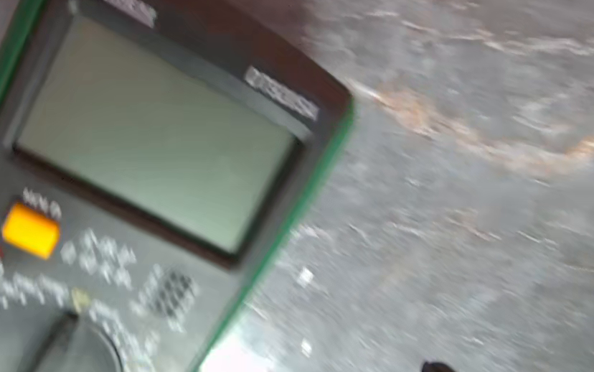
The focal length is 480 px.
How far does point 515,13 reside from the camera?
17.4cm

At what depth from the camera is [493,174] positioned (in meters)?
0.197

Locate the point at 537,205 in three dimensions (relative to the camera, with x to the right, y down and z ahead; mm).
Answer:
(85, 4, 210)

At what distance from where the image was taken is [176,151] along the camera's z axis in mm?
122

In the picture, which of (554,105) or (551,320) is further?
(551,320)

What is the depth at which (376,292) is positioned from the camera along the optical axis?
0.199 m

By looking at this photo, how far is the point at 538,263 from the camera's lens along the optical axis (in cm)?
22.2

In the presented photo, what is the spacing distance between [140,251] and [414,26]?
10.7cm

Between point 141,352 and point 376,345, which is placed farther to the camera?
point 376,345

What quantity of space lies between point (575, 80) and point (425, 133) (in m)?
0.057

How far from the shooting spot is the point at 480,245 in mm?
208

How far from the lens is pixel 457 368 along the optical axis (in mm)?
230

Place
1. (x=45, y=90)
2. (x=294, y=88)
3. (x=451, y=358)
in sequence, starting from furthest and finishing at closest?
(x=451, y=358)
(x=294, y=88)
(x=45, y=90)

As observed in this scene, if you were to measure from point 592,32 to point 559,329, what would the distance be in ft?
0.380

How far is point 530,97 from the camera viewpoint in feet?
0.621

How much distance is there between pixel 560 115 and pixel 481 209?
0.040 m

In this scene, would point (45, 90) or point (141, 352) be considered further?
point (141, 352)

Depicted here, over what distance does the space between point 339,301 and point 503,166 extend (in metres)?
0.074

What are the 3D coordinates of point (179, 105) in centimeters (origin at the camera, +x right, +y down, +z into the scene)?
(-3.0, -1.9, 11.7)

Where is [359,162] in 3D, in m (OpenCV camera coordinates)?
(0.019, -0.009, 0.174)

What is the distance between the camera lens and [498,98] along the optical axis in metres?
0.184

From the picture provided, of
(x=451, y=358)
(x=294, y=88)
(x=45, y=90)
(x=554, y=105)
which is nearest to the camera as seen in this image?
(x=45, y=90)

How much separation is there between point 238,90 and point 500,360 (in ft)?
0.567
